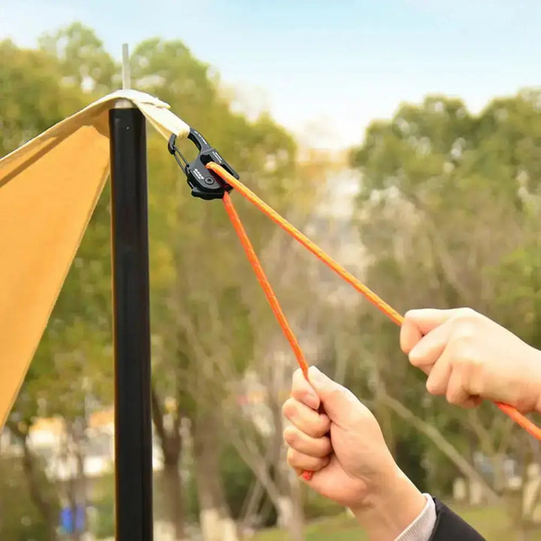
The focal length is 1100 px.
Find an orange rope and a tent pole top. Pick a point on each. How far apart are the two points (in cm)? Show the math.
Orange rope: pixel (265, 283), depth ≈ 84.7 cm
Tent pole top: pixel (125, 80), depth ≈ 97.7 cm
Difference in the image plane ≈ 21.8 cm
Depth difference = 97.7 - 84.7 = 13.0 cm
Distance = √(difference in the image plane² + depth difference²) = √(21.8² + 13.0²) = 25.4 cm
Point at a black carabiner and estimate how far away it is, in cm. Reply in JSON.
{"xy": [198, 169], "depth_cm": 85.9}
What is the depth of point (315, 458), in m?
0.848
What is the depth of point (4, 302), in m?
1.016
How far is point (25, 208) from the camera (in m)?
0.992
